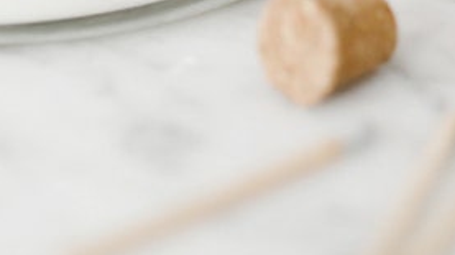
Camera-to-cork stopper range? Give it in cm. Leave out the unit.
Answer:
39.8
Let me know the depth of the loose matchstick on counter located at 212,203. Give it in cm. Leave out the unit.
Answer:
37.2
